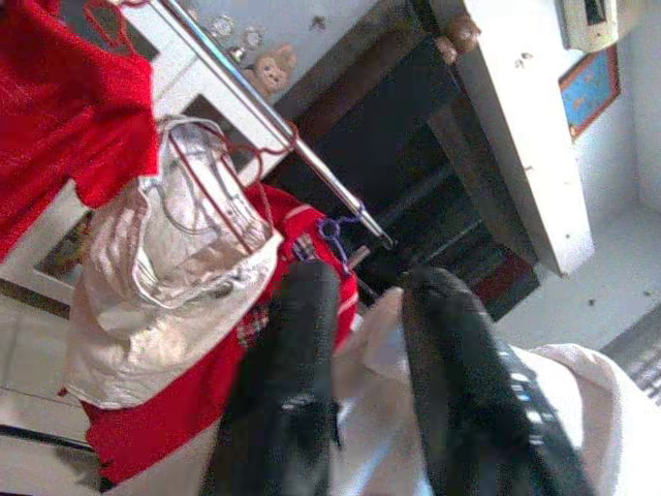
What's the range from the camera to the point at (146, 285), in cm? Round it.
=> 72
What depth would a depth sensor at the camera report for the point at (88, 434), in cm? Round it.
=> 86
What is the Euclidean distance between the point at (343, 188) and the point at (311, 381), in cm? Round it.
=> 77
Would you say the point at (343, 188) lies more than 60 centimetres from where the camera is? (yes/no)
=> yes
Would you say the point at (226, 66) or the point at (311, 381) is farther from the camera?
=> point at (226, 66)
